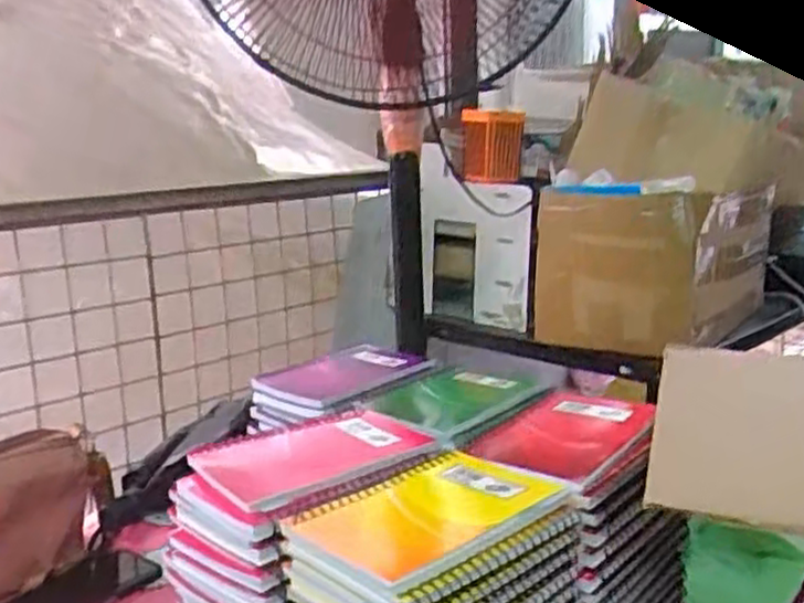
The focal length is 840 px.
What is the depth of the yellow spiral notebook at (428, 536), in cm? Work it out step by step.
Endpoints: (296, 599), (570, 485)
Physical span ≈ 15.3 cm
Apparent span = sqrt((570 - 296)^2 + (599 - 485)^2) = 297 px
Depth = focal length * physical span / apparent span = 840 * 15.3 / 297 = 43.3 cm
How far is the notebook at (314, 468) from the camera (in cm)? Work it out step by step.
Endpoints: (214, 488), (430, 435)
Physical span ≈ 13.5 cm
Apparent span = sqrt((430 - 214)^2 + (488 - 435)^2) = 222 px
Depth = focal length * physical span / apparent span = 840 * 13.5 / 222 = 51.1 cm
